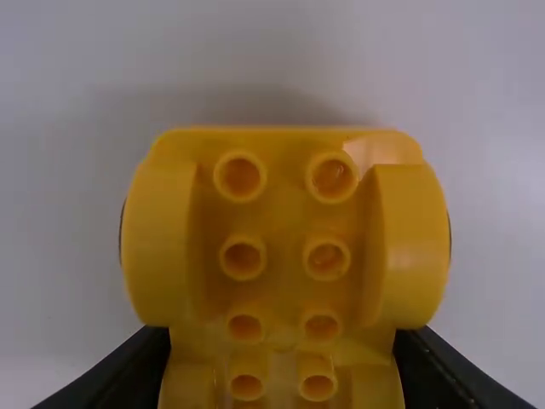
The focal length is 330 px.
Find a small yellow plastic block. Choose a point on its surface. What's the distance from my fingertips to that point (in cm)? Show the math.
Where the fingertips would meet: pixel (281, 328), depth ≈ 9.5 cm
Small yellow plastic block: pixel (283, 247), depth ≈ 6.6 cm
Ahead = object depth - fingertip depth = 6.6 - 9.5 = -2.9 cm
Right of the fingertips ≈ 0.0 cm
Down from the fingertips ≈ -2.7 cm
Total distance = √(ahead² + right² + down²) = √((-2.9)² + 0.0² + (-2.7)²) = 4.0 cm
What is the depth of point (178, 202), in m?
0.06
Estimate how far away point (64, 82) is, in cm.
8.8
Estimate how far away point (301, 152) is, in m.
0.06
